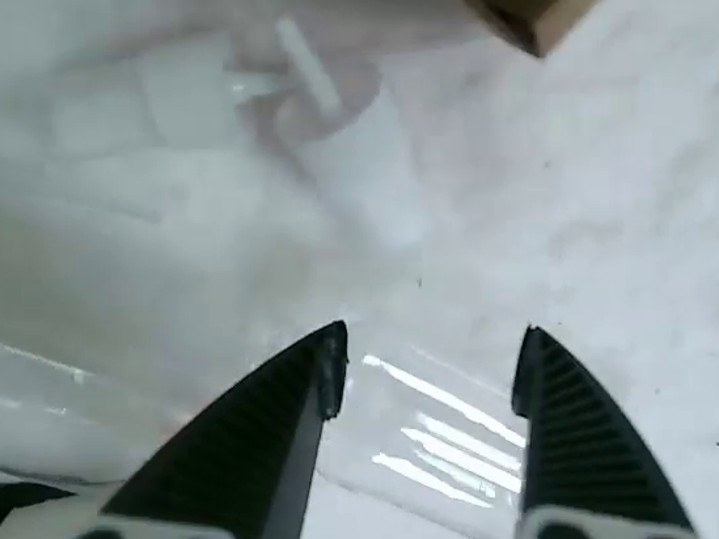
### Give me the depth of point [614, 505].
1. 8 centimetres
2. 32 centimetres
3. 16 centimetres
1

### Tell me the distance between the camera and point [131, 109].
1. 16 centimetres
2. 28 centimetres
1

### What distance is point [156, 110] from the camera at?
1. 33 centimetres
2. 16 centimetres
3. 70 centimetres
4. 148 centimetres
2

### From this vantage point, how far off is point [300, 318]?
1. 10 centimetres
2. 18 centimetres
3. 3 centimetres
4. 5 centimetres
2

### How far is point [131, 109] from point [614, 505]?
1. 7 centimetres
2. 31 centimetres
3. 14 centimetres
4. 3 centimetres
3

